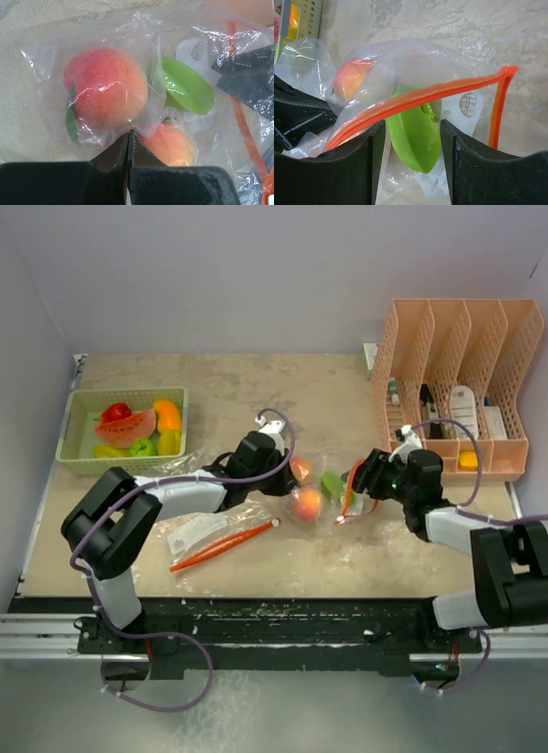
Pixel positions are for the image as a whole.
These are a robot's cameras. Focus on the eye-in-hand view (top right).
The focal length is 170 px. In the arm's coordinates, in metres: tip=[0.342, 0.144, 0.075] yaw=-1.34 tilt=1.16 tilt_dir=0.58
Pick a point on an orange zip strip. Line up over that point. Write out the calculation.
Orange zip strip: pixel (423, 97)
Spot straight below the gripper: (433, 123)
Error right in the picture ≈ 0.008 m, after correcting for the viewing angle (in raw pixels, the point is left of the landing spot)
Error up in the picture ≈ 0.022 m
Picture right, in the arm's axes = (cos(yaw), sin(yaw)) = (cos(-1.34), sin(-1.34)) = (0.229, -0.973)
Picture up, in the arm's axes = (-sin(yaw), cos(yaw)) = (0.973, 0.229)
Move = error right × picture right + error up × picture up = 0.008 × (0.229, -0.973) + 0.022 × (0.973, 0.229) = (0.023, -0.003) m
New position = tip + move = (0.342, 0.144) + (0.023, -0.003) = (0.365, 0.141) m
Length of the move = √(0.023² + (-0.003)²) = 0.023 m
Lined up before moving (within 0.02 m)? 0.023 ≥ 0.02, so no
